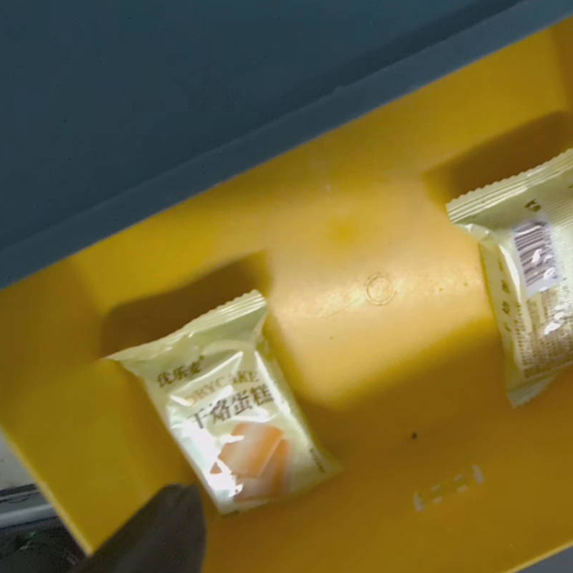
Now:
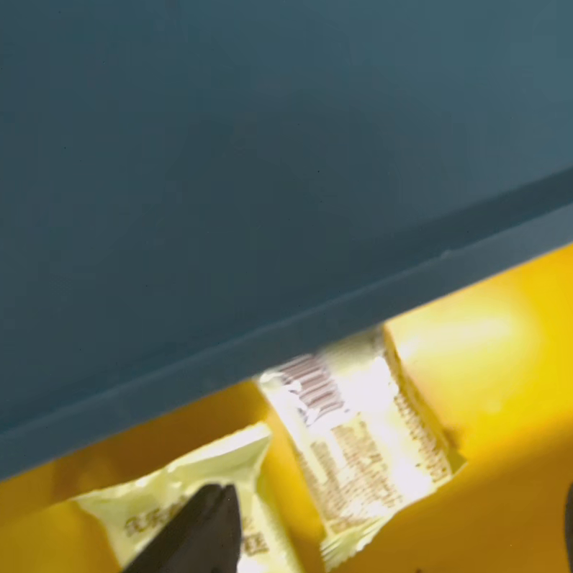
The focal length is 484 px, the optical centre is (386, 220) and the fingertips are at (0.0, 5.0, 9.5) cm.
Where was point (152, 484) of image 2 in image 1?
[176, 348]
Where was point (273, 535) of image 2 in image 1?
[277, 388]
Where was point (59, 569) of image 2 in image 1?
[114, 414]
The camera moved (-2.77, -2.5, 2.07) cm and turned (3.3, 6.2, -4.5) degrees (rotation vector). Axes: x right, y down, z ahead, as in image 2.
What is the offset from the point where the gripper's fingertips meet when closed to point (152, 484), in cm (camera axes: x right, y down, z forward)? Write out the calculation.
Match in image 1: (176, 348)
Lens distortion: small
Without the rotation = (176, 348) rotated by (-3.3, -6.2, 4.5) degrees = (95, 366)
Shift in y = 366 - 484 = -118 px
Pixels from centre = 366 - 220 = 146 px
Depth = (focal length × move down - pixels from centre × move ahead) / shift = (484 × (-2.5) - 146 × 2.07) / (-118) = (-1210 - 302.22) / (-118) = -1512.22 / (-118) = 12.8 cm
Right of the camera ≈ -6.2 cm
Down from the camera ≈ 6.5 cm
Offset = (right, down, depth) - fingertips = (-6.2, 6.5, 12.8) - (0.0, 5.0, 9.5) = (-6.2, 1.5, 3.3) cm
Between the fingers? no
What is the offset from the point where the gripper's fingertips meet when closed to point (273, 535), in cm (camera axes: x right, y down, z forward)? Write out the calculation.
Match in image 1: (277, 388)
Lens distortion: small
Without the rotation = (277, 388) rotated by (-3.3, -6.2, 4.5) degrees = (202, 414)
Shift in y = 414 - 535 = -121 px
Pixels from centre = 414 - 220 = 194 px
Depth = (focal length × move down - pixels from centre × move ahead) / shift = (484 × (-2.5) - 194 × 2.07) / (-121) = (-1210 - 401.58) / (-121) = -1611.58 / (-121) = 13.3 cm
Right of the camera ≈ -3.1 cm
Down from the camera ≈ 8.1 cm
Offset = (right, down, depth) - fingertips = (-3.1, 8.1, 13.3) - (0.0, 5.0, 9.5) = (-3.1, 3.1, 3.8) cm
Between the fingers? no
